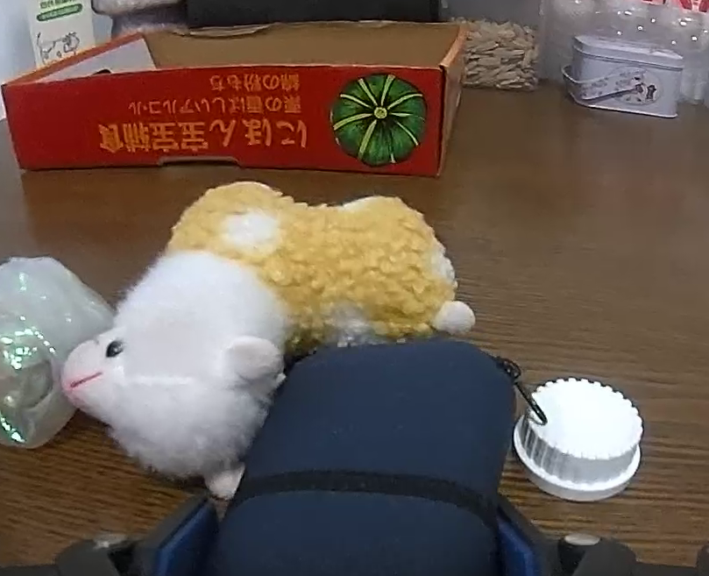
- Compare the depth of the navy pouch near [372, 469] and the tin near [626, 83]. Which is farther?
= tin
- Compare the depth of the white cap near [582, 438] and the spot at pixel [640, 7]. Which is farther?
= spot at pixel [640, 7]
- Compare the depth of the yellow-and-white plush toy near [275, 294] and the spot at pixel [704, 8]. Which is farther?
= spot at pixel [704, 8]
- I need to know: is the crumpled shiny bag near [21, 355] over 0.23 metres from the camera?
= nope
